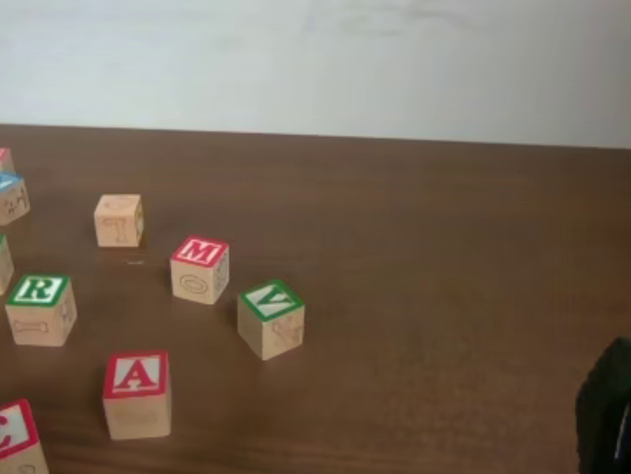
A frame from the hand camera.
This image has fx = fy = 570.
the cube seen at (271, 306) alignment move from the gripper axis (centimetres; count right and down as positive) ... 0.7, 12.3
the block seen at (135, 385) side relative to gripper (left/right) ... left
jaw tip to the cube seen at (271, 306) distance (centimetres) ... 23.6
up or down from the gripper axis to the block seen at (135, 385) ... down
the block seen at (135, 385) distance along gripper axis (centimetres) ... 14.2
